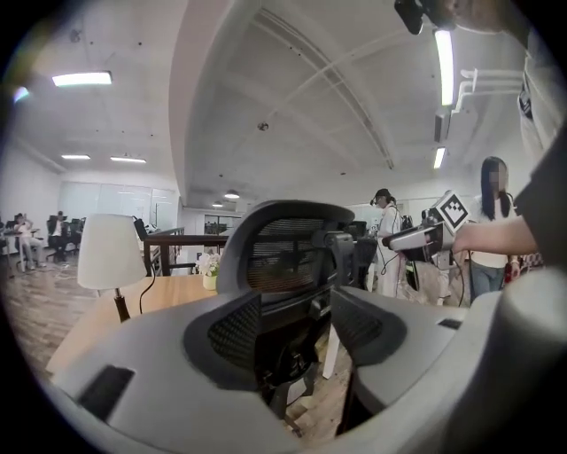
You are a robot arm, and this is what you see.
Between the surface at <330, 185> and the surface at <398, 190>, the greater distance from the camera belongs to the surface at <330, 185>.
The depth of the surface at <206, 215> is 5.69 m.
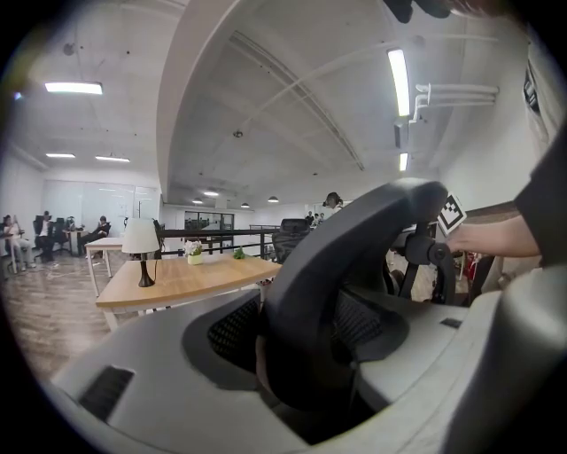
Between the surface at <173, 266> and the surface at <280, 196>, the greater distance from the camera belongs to the surface at <280, 196>.
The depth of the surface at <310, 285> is 0.08 m.
